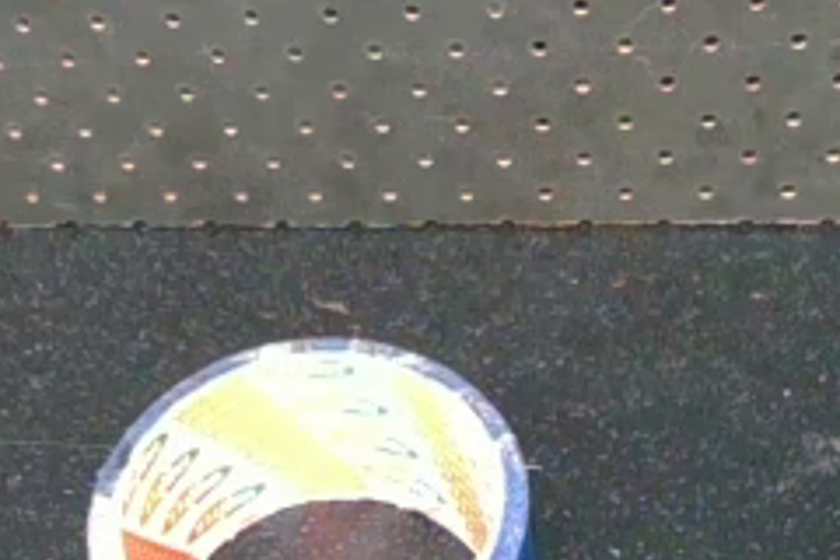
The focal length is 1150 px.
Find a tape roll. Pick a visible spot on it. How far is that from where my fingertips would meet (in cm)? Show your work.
Where the fingertips would meet: at (407, 472), depth ≈ 9.9 cm
Tape roll: at (313, 425), depth ≈ 27.6 cm
Ahead = object depth − fingertip depth = 27.6 − 9.9 = 17.7 cm
Right of the fingertips ≈ -2.2 cm
Down from the fingertips ≈ 4.3 cm
Straight-line distance = √(ahead² + right² + down²) = √(17.7² + (-2.2)² + 4.3²) = 18.3 cm
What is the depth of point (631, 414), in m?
0.308
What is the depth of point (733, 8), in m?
0.344
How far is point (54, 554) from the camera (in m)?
0.287
